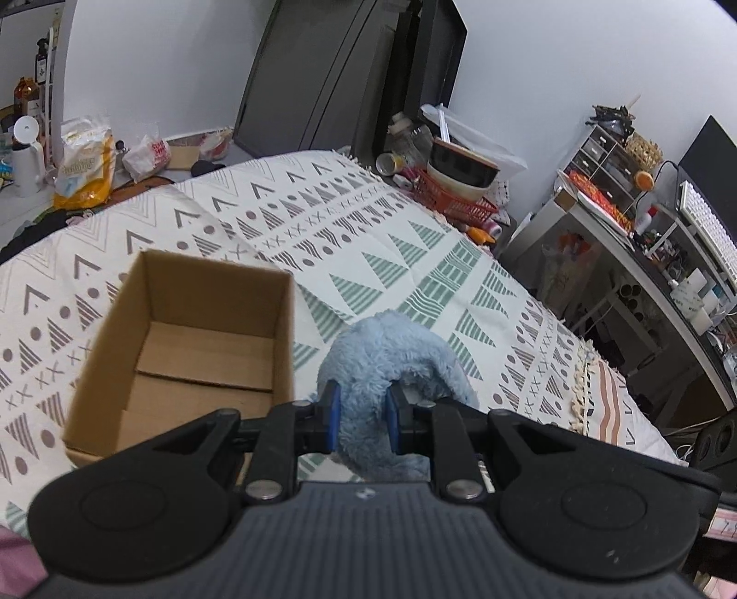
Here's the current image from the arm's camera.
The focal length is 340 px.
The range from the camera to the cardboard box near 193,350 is 32.5cm.
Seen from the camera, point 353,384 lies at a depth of 14.3cm.
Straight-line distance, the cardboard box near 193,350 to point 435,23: 88.3cm.
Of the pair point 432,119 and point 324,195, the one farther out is point 432,119.
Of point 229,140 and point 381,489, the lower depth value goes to point 381,489.
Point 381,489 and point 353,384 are 8.3cm apart.
